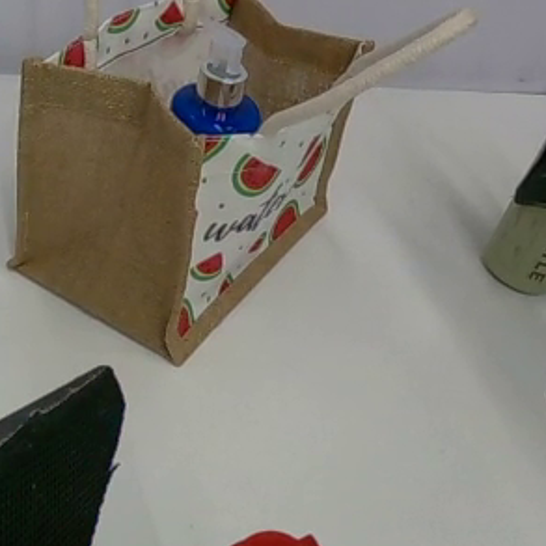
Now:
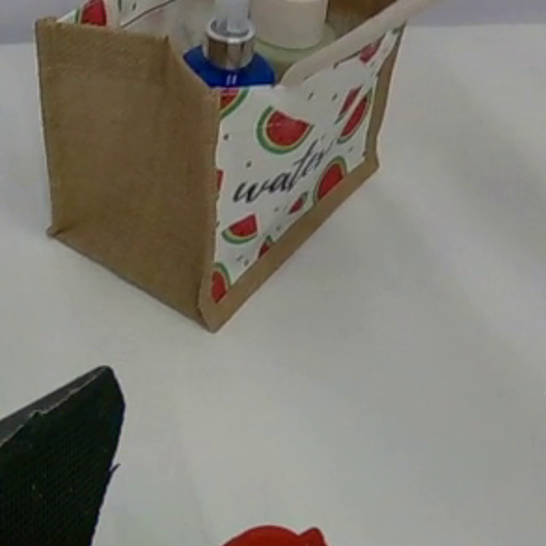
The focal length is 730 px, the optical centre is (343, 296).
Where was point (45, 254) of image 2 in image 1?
[5, 285]
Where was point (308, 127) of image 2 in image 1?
[276, 172]
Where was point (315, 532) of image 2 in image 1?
[311, 538]
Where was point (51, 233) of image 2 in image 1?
[11, 266]
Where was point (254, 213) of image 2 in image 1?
[221, 251]
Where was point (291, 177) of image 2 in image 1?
[257, 219]
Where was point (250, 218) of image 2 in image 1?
[217, 257]
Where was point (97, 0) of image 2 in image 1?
[78, 43]
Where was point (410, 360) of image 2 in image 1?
[361, 399]
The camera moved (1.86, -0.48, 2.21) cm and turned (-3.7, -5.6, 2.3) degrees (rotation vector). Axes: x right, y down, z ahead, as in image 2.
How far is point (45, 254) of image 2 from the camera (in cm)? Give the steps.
Match in image 1: (5, 285)
Lens distortion: small
With the camera's turn undone = (5, 285) rotated by (3.7, 5.6, -2.3) degrees = (86, 251)
Shift in x = 86 - 45 = 41 px
Pixels from centre = 86 - 343 = -257 px
Depth = (focal length * move right - pixels from centre * move ahead) / shift = (730 * 1.86 - (-257) * 2.21) / 41 = (1357.8 - (-567.97)) / 41 = 1925.77 / 41 = 47.0 cm
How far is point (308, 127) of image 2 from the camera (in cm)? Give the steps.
Match in image 1: (276, 172)
Lens distortion: small
With the camera's turn undone = (276, 172) rotated by (3.7, 5.6, -2.3) degrees = (341, 125)
Shift in x = 341 - 308 = 33 px
Pixels from centre = 341 - 343 = -2 px
Depth = (focal length * move right - pixels from centre * move ahead) / shift = (730 * 1.86 - (-2) * 2.21) / 33 = (1357.8 - (-4.42)) / 33 = 1362.22 / 33 = 41.3 cm
